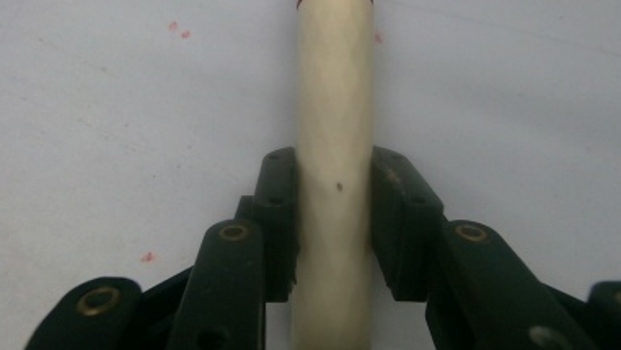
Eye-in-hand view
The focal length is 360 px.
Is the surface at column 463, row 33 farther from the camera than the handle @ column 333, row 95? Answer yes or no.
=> Yes.
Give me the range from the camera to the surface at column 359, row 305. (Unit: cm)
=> 8.2
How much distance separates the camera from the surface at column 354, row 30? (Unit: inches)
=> 3.6
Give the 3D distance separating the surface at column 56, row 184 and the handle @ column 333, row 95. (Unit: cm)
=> 9.7
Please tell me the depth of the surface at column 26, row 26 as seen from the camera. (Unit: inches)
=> 5.0
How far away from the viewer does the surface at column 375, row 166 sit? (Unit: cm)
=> 8.8
